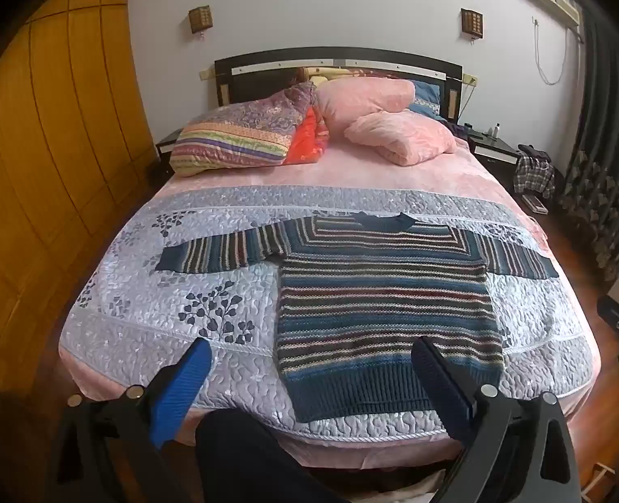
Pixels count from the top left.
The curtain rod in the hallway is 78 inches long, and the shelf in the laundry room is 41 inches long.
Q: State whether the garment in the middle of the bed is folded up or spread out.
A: Spread out
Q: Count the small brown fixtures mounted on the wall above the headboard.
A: Two
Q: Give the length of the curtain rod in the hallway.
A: 78 inches
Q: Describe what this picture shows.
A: A striped knitted sweater lies on a bed with a grey patterned bedspread and a pile of colourful bedding at the headboard, with gripper arms visible at the bottom.
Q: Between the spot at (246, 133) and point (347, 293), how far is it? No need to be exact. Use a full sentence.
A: The distance separating point (347, 293) and the spot at (246, 133) is roughly 75cm.
